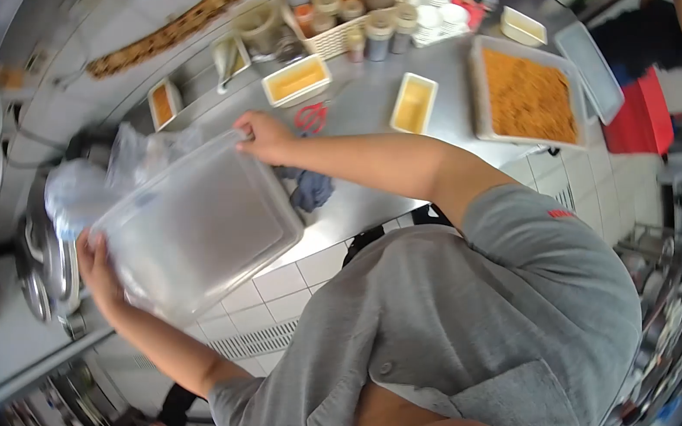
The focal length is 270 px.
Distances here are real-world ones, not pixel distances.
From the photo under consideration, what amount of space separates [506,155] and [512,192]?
50.5 centimetres

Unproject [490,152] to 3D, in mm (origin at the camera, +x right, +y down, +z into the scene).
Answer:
(387, -154, 599)

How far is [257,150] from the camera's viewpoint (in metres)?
0.395

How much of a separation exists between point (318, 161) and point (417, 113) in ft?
1.174

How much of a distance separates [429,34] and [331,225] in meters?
0.540

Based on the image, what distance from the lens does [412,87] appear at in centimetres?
57.0

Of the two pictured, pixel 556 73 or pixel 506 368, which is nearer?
pixel 506 368

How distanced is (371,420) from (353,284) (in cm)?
16.9

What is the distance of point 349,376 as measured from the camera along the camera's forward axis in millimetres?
177

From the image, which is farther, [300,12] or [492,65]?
[492,65]

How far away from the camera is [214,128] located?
2.277 ft

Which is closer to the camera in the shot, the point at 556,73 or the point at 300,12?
the point at 300,12

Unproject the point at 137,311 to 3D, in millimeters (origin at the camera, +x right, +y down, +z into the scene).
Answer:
(-345, 171, 330)

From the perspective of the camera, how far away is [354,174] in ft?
1.126

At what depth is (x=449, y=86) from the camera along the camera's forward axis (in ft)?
2.020

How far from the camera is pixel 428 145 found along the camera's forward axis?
308 mm

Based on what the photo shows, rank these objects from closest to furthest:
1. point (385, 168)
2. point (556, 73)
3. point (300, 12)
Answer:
1. point (385, 168)
2. point (300, 12)
3. point (556, 73)

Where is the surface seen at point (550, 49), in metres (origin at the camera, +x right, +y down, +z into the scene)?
(0.685, -0.527, 0.539)

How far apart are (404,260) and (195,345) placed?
38.9cm

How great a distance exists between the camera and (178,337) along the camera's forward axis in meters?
0.360

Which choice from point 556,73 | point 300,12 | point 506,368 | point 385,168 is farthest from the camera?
point 556,73

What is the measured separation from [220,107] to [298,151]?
471 millimetres

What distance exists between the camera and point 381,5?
17.85 inches
